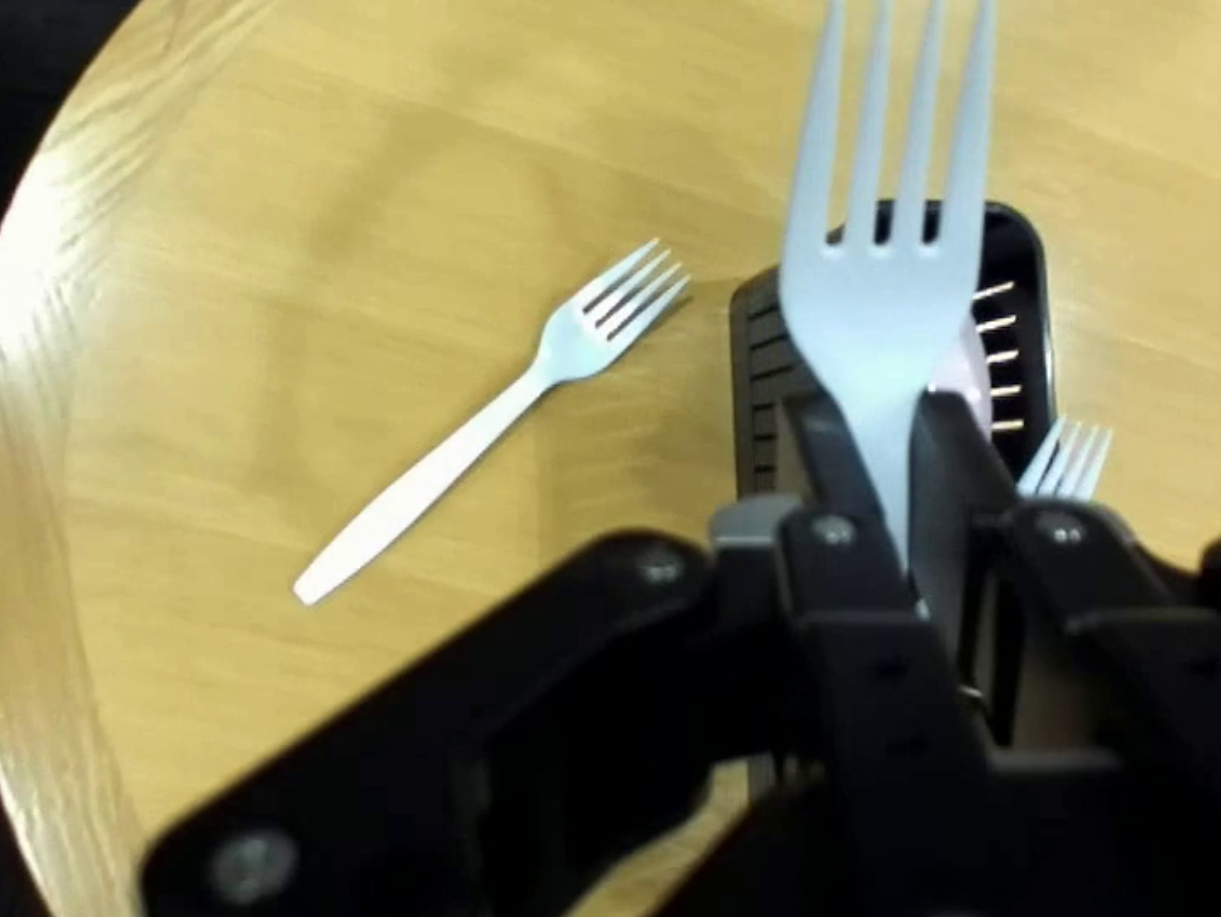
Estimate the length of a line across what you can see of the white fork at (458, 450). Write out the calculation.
Actual size ≈ 17.3 cm
Opposite edges: (297, 597), (670, 257)
Size in pixels = √((670 − 297)² + (597 − 257)²) = 505 px
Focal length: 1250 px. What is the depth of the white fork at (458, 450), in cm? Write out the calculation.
Depth = focal length × actual size / size in pixels = 1250 × 17.3 / 505 = 42.8 cm
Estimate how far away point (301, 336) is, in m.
0.413
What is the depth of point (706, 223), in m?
0.462
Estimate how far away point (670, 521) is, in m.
0.440
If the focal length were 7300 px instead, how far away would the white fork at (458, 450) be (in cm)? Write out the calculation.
Depth = focal length × actual size / size in pixels = 7300 × 17.3 / 505 = 250.1 cm
